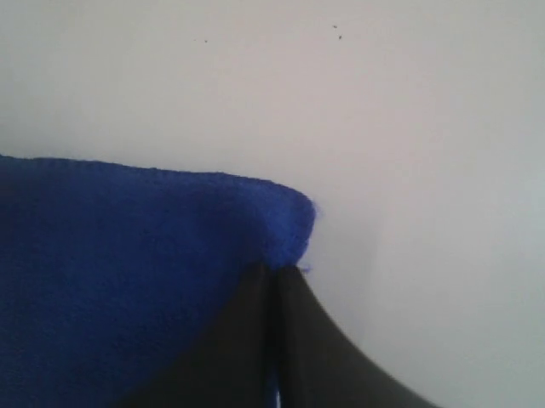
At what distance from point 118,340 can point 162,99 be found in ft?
0.339

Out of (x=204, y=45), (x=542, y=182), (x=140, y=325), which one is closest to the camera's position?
(x=140, y=325)

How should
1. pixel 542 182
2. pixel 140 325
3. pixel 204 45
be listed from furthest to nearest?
pixel 204 45
pixel 542 182
pixel 140 325

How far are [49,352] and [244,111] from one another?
11.8cm

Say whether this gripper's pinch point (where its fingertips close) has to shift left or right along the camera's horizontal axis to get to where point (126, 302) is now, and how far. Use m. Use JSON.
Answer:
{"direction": "left", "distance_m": 0.050}

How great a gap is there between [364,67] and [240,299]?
0.136 m

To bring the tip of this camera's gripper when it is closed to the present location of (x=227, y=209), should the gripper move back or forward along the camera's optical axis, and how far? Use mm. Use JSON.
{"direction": "forward", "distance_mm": 32}

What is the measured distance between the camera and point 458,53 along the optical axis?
19.3 centimetres

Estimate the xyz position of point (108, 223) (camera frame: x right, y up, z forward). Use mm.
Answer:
(-60, -14, 155)

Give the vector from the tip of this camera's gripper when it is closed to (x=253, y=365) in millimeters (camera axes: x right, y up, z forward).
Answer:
(-2, 2, -50)

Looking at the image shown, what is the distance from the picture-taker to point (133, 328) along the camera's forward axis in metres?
0.145

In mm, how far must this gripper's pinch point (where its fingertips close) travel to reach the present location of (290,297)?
26

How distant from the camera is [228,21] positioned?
20.4 centimetres

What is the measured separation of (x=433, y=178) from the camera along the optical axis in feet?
0.571

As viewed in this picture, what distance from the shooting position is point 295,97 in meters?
0.189

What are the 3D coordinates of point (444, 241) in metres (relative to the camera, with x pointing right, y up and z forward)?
(0.068, -0.022, 0.165)

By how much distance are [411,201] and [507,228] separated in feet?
0.122

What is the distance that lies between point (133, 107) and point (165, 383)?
0.491ft

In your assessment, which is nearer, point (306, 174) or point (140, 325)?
point (140, 325)

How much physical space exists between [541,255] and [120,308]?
157mm

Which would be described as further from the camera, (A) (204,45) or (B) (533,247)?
(A) (204,45)

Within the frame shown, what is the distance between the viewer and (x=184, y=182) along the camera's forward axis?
162mm

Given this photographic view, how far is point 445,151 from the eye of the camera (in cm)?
17.8

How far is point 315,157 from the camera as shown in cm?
17.9

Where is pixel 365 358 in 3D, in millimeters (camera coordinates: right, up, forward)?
(17, -30, 74)

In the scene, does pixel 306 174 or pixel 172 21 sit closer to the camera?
pixel 306 174

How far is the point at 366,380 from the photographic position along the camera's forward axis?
0.216 feet
